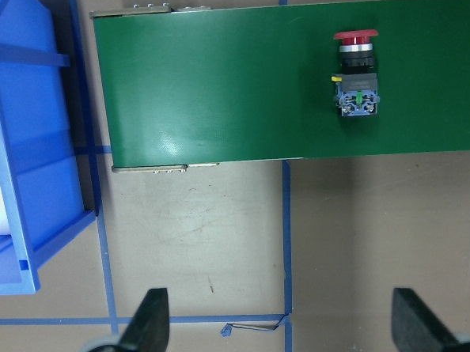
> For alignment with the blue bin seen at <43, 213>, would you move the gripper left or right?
left
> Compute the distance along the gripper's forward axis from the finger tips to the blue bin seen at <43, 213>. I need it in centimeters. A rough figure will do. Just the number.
21
